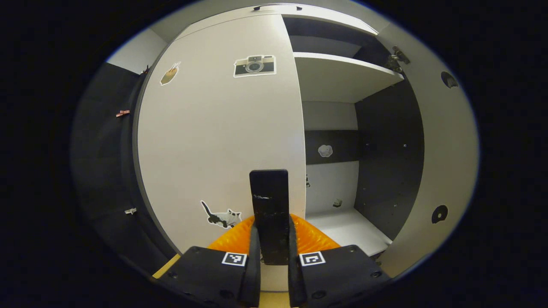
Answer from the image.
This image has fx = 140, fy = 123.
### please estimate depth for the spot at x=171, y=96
132mm

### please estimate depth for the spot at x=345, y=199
438mm

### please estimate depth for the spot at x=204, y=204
142mm

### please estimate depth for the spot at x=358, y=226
317mm

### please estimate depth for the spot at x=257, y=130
128mm

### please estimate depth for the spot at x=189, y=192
142mm

